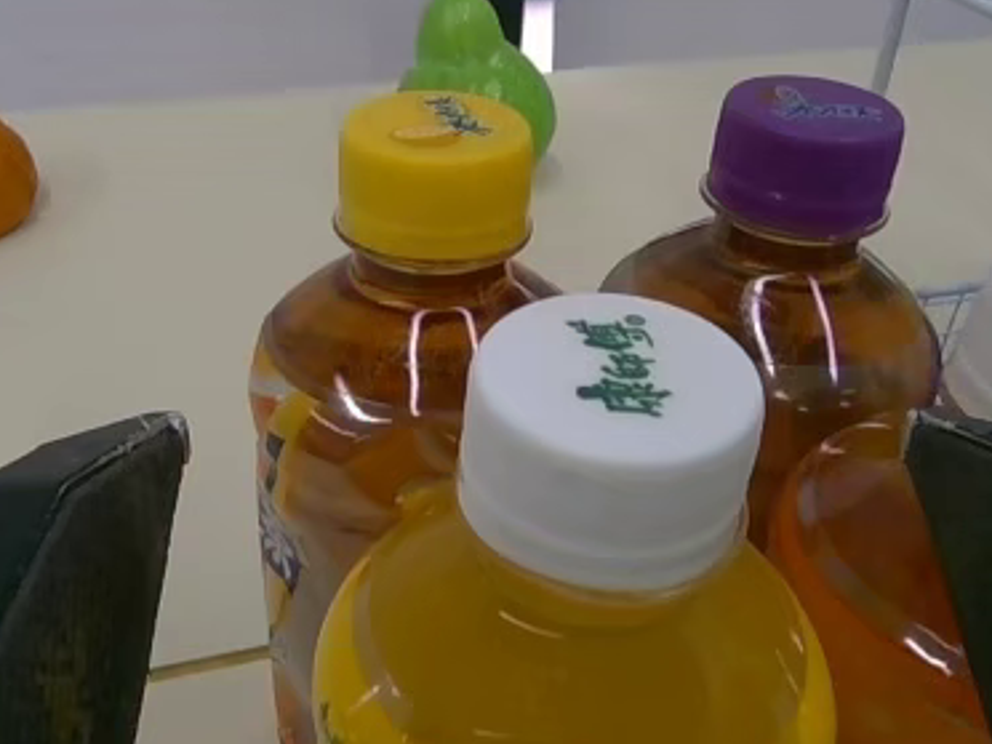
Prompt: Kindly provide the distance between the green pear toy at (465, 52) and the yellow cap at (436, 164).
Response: 33.2 centimetres

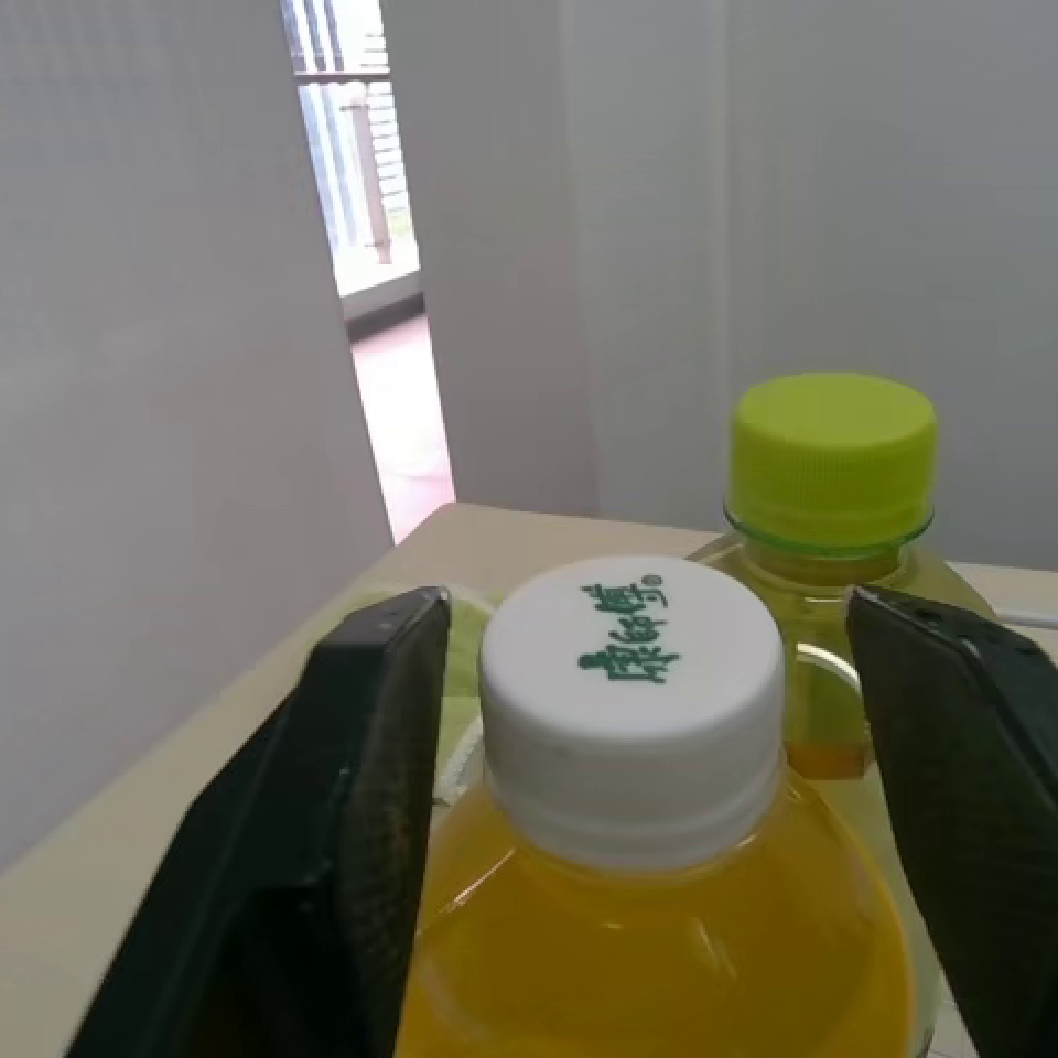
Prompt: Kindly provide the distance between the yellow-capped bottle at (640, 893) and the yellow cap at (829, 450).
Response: 5.5 centimetres

